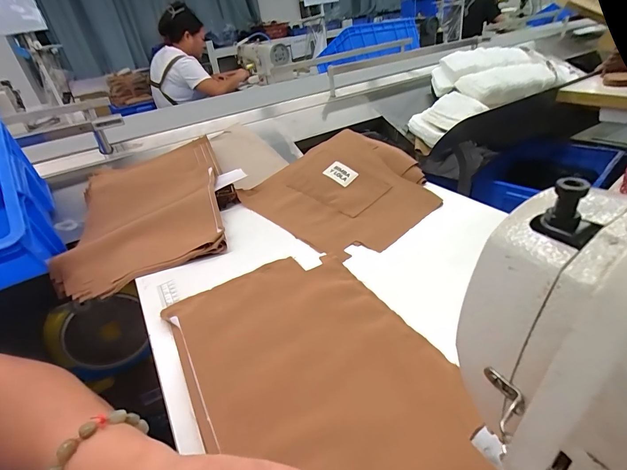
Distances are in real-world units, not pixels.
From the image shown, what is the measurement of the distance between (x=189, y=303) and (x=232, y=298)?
5.6cm

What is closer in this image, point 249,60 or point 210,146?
point 210,146

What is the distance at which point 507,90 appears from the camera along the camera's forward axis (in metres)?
1.035

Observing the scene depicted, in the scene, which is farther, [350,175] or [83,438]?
[350,175]

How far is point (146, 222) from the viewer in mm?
601

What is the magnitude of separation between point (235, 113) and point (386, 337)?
0.876 meters

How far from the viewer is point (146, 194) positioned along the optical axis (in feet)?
2.427

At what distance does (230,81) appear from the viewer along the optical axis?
5.936 ft

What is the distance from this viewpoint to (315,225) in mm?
550

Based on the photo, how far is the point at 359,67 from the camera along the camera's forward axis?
117.1 centimetres

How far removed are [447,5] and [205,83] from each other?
71.44 inches

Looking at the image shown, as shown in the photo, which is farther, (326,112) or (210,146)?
(326,112)

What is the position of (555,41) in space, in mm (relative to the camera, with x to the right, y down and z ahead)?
(1186, -950, 1622)

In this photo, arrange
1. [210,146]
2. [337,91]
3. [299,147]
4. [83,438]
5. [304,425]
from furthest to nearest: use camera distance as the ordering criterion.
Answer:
[337,91] → [299,147] → [210,146] → [304,425] → [83,438]

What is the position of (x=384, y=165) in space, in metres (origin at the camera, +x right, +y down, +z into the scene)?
(0.138, -0.136, 0.648)

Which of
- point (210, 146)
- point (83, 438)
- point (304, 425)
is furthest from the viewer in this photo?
point (210, 146)

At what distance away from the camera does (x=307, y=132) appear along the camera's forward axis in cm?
104.8

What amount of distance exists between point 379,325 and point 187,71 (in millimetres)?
1782

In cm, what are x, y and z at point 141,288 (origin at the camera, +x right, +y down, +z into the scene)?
(-24.8, 7.7, 47.8)

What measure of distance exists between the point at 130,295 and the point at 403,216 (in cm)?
63.3

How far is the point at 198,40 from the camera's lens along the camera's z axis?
5.973 ft

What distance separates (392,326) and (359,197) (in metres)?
0.275

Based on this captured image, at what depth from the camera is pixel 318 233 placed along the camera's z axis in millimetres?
531
